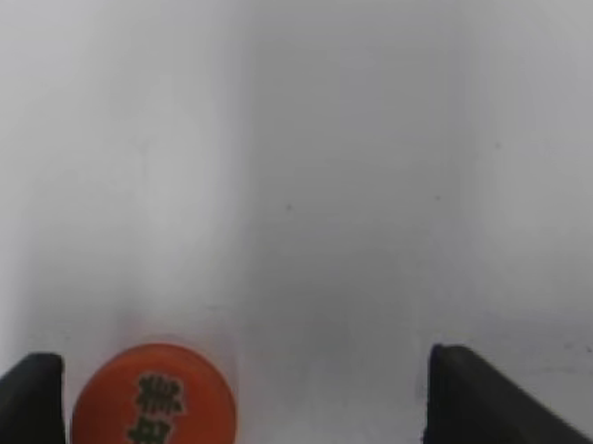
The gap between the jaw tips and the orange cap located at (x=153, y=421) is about 2.0 centimeters.
